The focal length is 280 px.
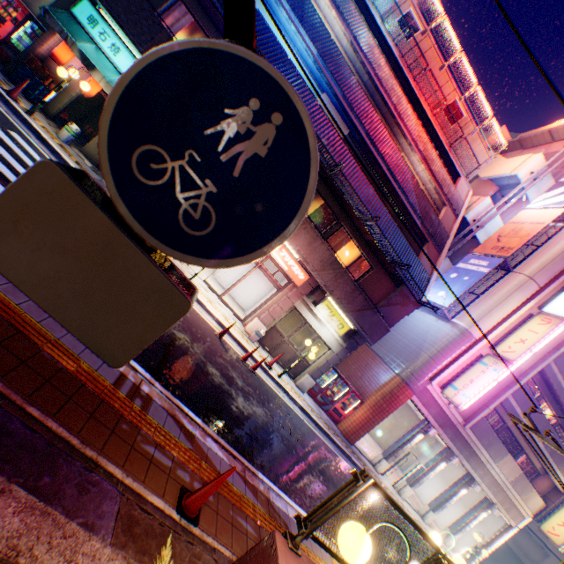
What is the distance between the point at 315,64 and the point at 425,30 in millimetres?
10809

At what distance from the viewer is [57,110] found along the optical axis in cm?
1121

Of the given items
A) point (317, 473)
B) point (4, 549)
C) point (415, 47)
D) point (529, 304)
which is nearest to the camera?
point (4, 549)

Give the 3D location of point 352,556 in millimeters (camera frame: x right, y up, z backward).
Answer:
(579, -2268, -2330)

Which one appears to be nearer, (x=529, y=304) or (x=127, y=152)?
(x=127, y=152)

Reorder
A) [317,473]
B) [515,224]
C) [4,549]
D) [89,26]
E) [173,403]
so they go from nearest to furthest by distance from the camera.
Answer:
1. [4,549]
2. [173,403]
3. [317,473]
4. [89,26]
5. [515,224]

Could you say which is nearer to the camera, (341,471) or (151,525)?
(151,525)

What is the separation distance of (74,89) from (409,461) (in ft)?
116

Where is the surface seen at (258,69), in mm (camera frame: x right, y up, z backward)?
(-58, 527, -699)

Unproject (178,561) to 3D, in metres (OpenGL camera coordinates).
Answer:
(-1.15, -3.09, -3.12)

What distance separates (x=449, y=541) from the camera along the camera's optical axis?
1873cm

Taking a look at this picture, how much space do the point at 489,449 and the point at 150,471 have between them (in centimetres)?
2124

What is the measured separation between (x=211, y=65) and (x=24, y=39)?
16.6 meters

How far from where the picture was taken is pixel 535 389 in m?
19.1

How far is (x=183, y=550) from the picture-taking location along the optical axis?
3.31 meters

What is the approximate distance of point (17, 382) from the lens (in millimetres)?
3172

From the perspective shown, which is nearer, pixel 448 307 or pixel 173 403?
pixel 173 403

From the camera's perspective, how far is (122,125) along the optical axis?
679 millimetres

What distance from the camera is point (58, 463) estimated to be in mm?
2844

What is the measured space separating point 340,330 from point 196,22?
14.4 metres

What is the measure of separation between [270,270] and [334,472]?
10165 mm

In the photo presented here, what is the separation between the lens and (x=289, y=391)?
1262cm

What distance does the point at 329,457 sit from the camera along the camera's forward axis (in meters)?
11.5
